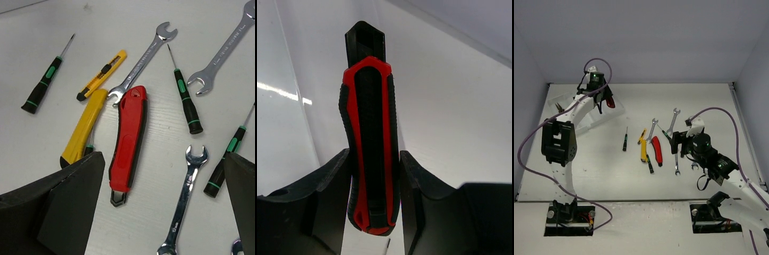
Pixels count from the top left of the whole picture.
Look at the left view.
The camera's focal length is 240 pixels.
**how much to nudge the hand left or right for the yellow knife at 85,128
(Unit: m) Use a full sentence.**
Seen from the wrist camera, the yellow knife at 85,128 is offset from the fingertips by 0.105m left.

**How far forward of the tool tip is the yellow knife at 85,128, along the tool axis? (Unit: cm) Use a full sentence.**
Ignoring sideways offset, the yellow knife at 85,128 is ahead of the fingertips along the gripper's pointing direction by 12.6cm.

